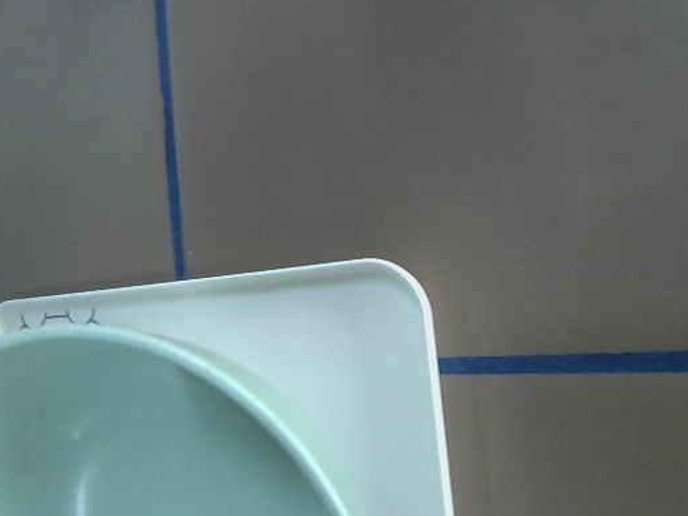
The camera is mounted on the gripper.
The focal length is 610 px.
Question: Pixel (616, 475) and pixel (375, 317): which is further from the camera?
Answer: Pixel (375, 317)

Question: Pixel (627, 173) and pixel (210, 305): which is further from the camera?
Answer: Pixel (210, 305)

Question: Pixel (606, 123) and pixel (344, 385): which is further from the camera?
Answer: Pixel (344, 385)

